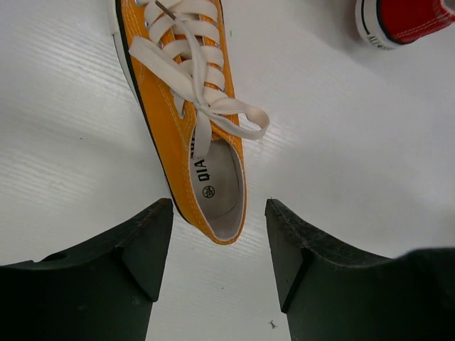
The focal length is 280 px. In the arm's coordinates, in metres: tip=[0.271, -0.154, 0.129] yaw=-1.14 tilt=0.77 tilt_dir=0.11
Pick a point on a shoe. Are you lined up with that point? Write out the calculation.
Shoe: at (169, 42)
Spot straight below the gripper: (189, 175)
Gap right in the picture ≈ -0.019 m
Gap up in the picture ≈ 0.093 m
Picture right, in the arm's axes = (cos(yaw), sin(yaw)) = (cos(-1.14), sin(-1.14)) = (0.418, -0.909)
Picture up, in the arm's axes = (-sin(yaw), cos(yaw)) = (0.909, 0.418)
Move = gap right × picture right + gap up × picture up = -0.019 × (0.418, -0.909) + 0.093 × (0.909, 0.418) = (0.077, 0.056) m
New position = tip + move = (0.271, -0.154) + (0.077, 0.056) = (0.348, -0.098) m
Length of the move = √(0.077² + 0.056²) = 0.095 m
Lined up (within 0.02 m)? 0.095 ≥ 0.02, so no
